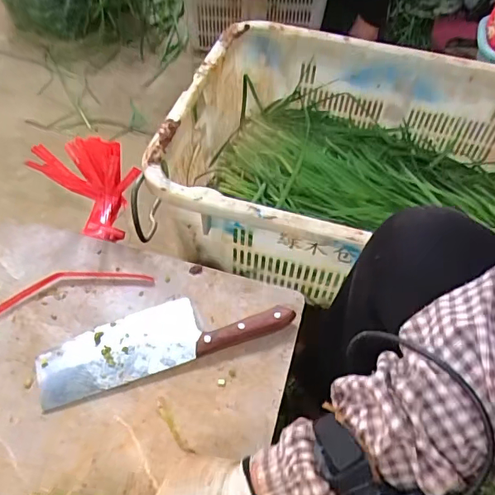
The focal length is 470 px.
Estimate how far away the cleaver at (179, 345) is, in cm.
53.2
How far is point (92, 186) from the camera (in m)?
0.582
